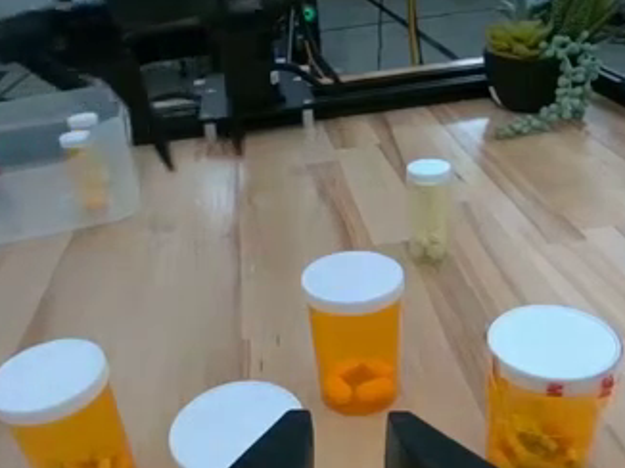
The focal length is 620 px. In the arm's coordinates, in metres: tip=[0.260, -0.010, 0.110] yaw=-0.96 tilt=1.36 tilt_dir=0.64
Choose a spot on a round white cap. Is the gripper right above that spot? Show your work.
Round white cap: pixel (234, 411)
Where the gripper would land: below the image
Gap right in the image ≈ -0.037 m
Gap up in the image ≈ 0.077 m
Image right, in the arm's axes = (cos(yaw), sin(yaw)) = (cos(-0.96), sin(-0.96)) = (0.574, -0.819)
Image up, in the arm's axes = (-sin(yaw), cos(yaw)) = (0.819, 0.574)
Move = gap right * image right + gap up * image up = -0.037 * (0.574, -0.819) + 0.077 * (0.819, 0.574) = (0.042, 0.075) m
Goal = tip + move = (0.260, -0.010) + (0.042, 0.075) = (0.302, 0.065) m
Length of the move = sqrt(0.042^2 + 0.075^2) = 0.086 m
Lined up (within 0.02 m)? 0.086 >= 0.02, so no
